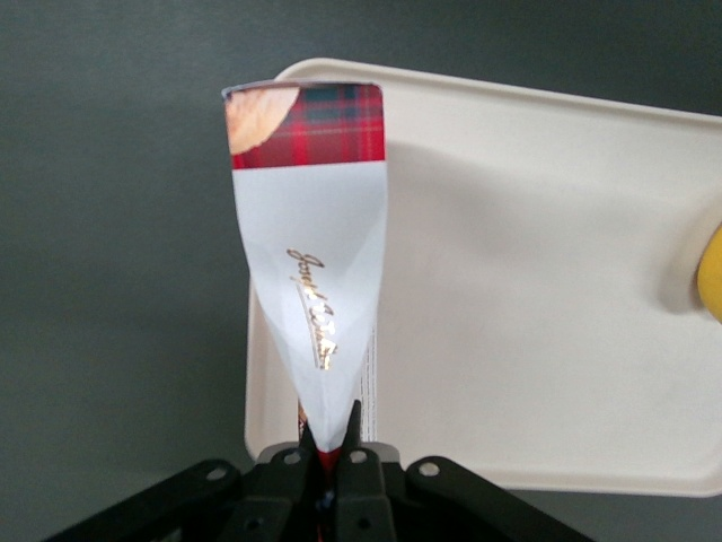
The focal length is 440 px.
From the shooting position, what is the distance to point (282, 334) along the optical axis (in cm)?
12.4

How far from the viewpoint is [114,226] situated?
0.832 feet

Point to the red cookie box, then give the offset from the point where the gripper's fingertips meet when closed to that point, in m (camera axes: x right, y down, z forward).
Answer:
(310, 203), offset (-0.002, -0.072, -0.045)

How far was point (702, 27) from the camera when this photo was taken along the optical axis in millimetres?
235

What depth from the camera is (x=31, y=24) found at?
0.716 ft

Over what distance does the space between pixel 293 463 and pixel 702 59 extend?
293 mm

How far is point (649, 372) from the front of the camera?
0.31m

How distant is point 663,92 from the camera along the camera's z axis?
24.4 centimetres

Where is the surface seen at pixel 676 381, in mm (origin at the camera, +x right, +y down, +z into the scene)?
(225, 75, 313)

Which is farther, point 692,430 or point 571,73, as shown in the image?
point 692,430

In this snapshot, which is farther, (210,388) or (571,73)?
(210,388)

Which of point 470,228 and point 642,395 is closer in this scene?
point 470,228

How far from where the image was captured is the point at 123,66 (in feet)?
0.74

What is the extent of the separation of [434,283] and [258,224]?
0.17 m

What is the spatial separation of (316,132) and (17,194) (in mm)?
223

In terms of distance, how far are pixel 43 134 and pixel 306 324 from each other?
0.698ft

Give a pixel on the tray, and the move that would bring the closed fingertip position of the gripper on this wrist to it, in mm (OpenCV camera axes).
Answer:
[542,294], offset (127, -41, 119)

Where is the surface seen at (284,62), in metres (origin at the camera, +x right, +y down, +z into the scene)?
(-0.042, -0.113, 0.230)

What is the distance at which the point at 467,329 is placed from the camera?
287 millimetres
